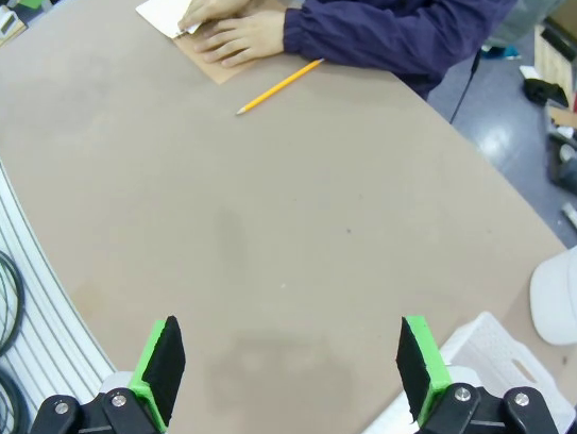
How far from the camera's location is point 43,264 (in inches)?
23.75

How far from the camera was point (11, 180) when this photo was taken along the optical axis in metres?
0.51

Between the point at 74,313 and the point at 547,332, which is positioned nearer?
the point at 547,332

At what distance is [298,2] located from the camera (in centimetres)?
64.9

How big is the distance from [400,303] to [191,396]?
28.3 cm

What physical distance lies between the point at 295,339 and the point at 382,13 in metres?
0.49

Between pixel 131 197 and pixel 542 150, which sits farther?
pixel 542 150

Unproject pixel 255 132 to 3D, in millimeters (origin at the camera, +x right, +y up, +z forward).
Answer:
(-48, 121, 547)

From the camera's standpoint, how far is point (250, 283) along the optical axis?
0.47 metres

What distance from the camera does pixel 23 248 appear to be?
612 mm

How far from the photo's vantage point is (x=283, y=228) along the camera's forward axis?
1.639 ft

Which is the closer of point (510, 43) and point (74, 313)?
point (74, 313)

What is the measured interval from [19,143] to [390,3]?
685 millimetres

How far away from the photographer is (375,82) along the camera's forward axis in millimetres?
592

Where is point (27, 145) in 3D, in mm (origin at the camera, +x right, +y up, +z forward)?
(-430, 118, 528)

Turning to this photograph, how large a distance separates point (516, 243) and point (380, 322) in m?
0.25

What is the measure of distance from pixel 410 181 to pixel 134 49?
20.12 inches

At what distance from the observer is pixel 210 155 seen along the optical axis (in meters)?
0.53

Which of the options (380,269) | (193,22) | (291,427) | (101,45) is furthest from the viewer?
(101,45)

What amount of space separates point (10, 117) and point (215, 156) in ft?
1.32

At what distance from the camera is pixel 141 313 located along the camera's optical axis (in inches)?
17.82

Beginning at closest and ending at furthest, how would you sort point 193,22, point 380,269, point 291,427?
point 291,427
point 380,269
point 193,22

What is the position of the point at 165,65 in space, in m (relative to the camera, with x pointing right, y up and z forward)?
(-0.205, 0.251, 0.587)
